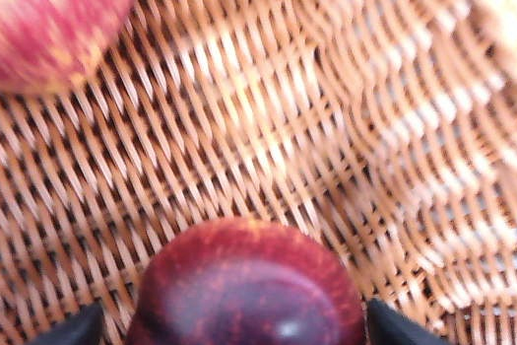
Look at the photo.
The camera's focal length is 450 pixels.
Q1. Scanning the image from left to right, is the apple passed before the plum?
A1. yes

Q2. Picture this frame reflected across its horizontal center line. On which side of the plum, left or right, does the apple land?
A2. left

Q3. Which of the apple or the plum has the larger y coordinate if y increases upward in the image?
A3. the apple

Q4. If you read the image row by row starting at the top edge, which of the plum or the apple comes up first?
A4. the apple

